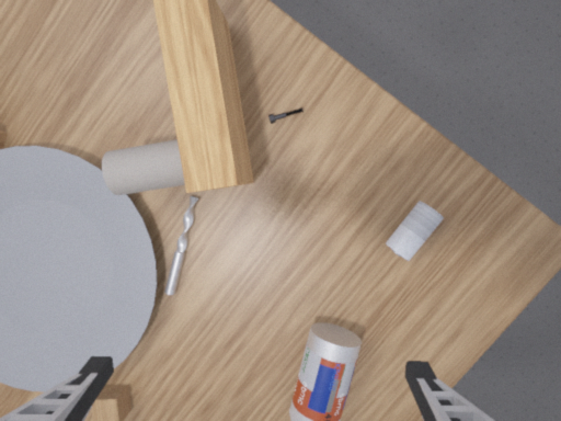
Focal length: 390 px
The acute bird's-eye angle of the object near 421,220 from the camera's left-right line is 53 degrees.
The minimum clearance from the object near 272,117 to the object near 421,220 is 13.5 cm.
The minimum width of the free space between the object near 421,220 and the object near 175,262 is 18.3 cm.
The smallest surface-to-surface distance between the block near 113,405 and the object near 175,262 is 11.0 cm.
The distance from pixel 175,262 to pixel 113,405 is 15.2 cm.
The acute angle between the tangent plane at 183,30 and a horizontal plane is 0 degrees.
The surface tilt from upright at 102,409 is 90 degrees.
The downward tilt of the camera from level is 83 degrees.
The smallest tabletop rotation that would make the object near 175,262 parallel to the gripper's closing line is 75 degrees.
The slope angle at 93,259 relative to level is 0 degrees.
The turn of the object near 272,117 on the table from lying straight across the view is 16 degrees.
